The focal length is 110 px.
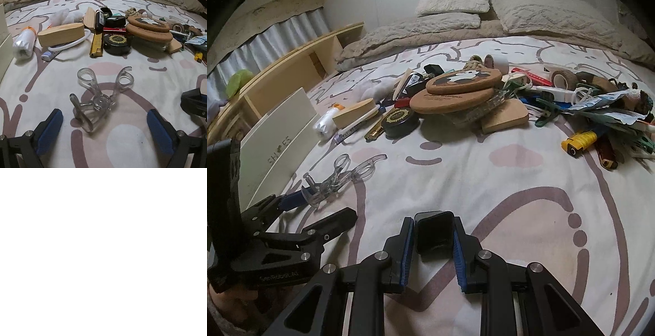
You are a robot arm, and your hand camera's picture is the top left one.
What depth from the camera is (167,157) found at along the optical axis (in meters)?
0.079

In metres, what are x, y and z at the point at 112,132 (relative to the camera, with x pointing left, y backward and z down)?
(-0.009, -0.098, 0.047)

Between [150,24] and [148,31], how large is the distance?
21 mm

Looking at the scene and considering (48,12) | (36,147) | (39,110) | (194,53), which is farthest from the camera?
(48,12)

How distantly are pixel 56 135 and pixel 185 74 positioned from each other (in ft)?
0.685

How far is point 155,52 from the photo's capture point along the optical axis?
18.5 cm

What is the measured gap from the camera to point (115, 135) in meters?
0.096

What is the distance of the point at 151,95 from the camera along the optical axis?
4.97 inches

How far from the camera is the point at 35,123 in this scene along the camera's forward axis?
0.096 m

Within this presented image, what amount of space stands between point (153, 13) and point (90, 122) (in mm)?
508

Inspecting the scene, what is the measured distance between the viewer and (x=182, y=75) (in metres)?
0.150

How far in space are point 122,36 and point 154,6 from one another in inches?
21.03

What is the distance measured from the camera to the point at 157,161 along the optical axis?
77 mm

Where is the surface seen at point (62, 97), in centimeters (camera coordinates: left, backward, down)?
(4.6, -12.0, 1.6)

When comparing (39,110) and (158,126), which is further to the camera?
(39,110)

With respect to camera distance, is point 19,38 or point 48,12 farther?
point 48,12

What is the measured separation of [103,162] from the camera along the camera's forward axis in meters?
0.079

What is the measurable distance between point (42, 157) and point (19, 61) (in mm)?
171

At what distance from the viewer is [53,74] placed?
143mm

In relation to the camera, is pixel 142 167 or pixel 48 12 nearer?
pixel 142 167

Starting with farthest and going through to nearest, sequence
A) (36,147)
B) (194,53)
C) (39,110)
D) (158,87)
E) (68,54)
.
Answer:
(194,53) > (68,54) > (158,87) > (39,110) > (36,147)

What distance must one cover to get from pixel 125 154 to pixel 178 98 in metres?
0.099

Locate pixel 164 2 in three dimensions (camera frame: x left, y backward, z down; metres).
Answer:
(-0.506, -0.616, -0.664)
